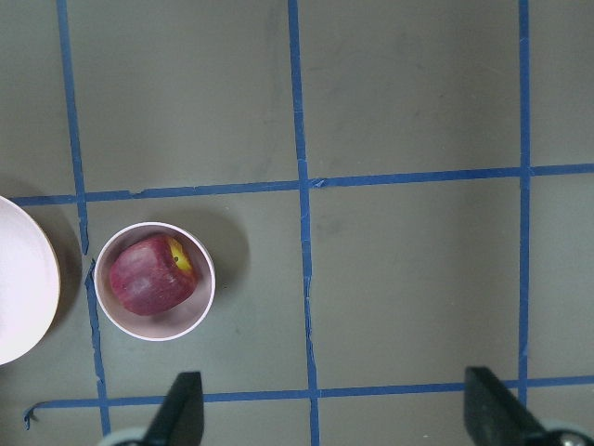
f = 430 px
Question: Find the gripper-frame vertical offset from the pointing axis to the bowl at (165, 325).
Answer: down: 7.4 cm

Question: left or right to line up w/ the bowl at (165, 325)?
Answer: left

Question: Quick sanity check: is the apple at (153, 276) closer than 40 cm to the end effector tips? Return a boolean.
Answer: true

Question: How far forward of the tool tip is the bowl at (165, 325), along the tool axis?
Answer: 27.1 cm

